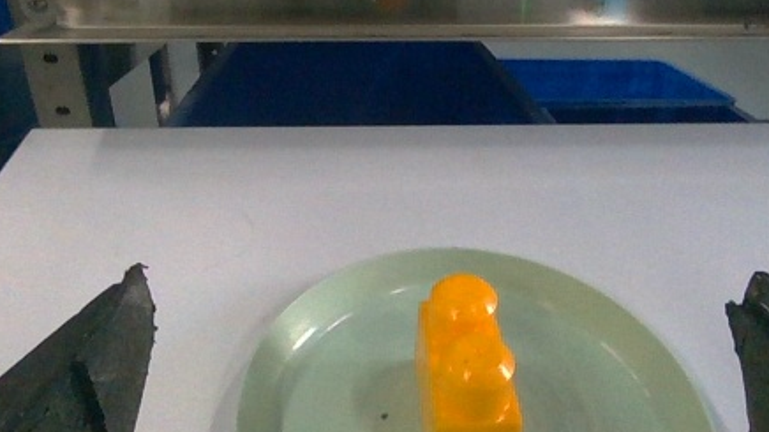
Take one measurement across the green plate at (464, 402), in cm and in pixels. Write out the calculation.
Actual size ≈ 18.1 cm
Opposite edges: (238, 402), (699, 402)
Apparent size = 699 - 238 = 461 px
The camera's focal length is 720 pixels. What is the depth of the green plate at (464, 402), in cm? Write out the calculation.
Distance from the camera = focal length × actual size / apparent size = 720 × 18.1 / 461 = 28.3 cm
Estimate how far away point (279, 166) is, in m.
0.46
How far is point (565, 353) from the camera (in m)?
0.32
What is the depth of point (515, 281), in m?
0.35
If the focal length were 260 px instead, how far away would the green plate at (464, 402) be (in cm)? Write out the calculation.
Distance from the camera = focal length × actual size / apparent size = 260 × 18.1 / 461 = 10.2 cm
